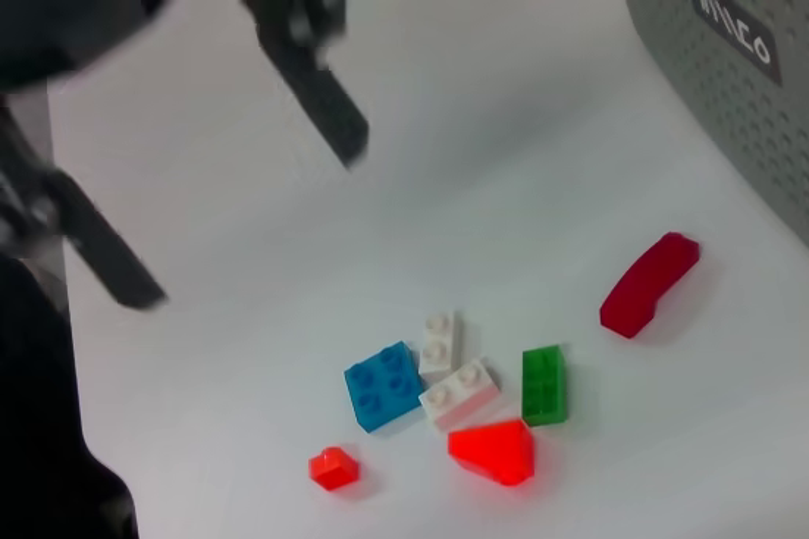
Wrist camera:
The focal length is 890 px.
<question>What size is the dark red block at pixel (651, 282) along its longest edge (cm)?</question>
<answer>5.0</answer>
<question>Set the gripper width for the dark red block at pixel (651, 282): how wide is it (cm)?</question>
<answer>1.8</answer>
